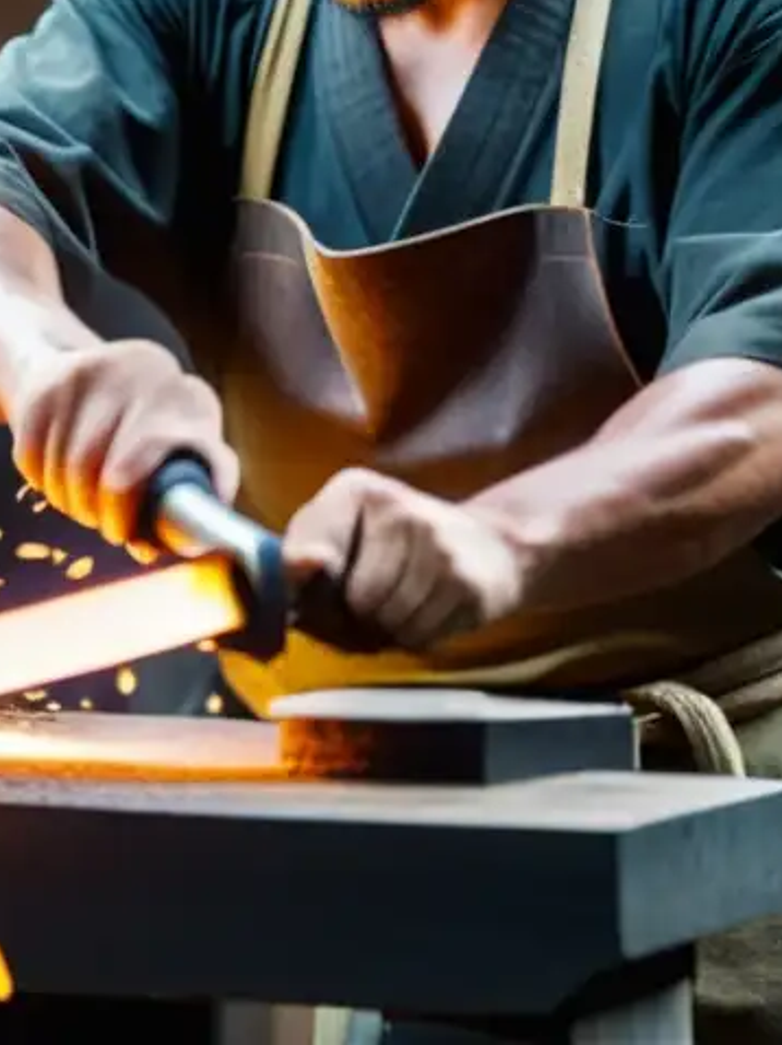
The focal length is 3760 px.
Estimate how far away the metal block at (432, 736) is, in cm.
266.4
